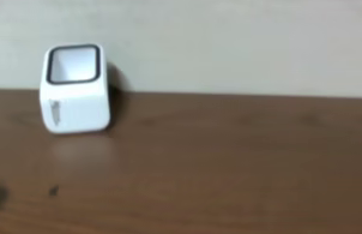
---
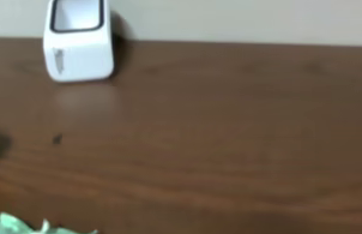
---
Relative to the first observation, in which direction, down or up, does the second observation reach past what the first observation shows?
down
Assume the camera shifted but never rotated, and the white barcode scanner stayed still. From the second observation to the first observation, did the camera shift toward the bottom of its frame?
no
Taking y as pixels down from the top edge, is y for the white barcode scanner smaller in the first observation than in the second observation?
no
